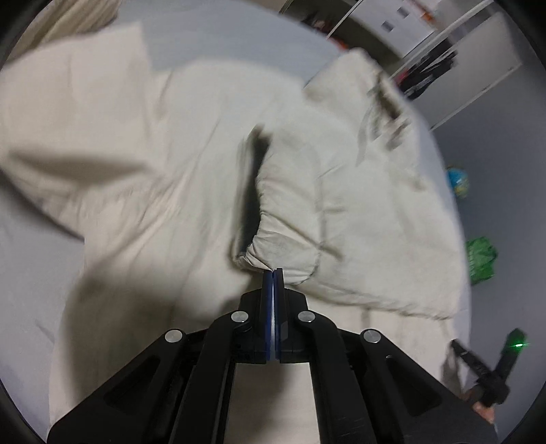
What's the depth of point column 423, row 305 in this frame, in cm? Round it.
Approx. 21 centimeters.
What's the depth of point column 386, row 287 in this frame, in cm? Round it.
Approx. 19 centimeters.
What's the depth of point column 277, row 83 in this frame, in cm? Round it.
Approx. 21 centimeters.
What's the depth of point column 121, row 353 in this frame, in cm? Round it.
Approx. 7 centimeters.
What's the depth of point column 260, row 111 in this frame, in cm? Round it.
Approx. 19 centimeters.
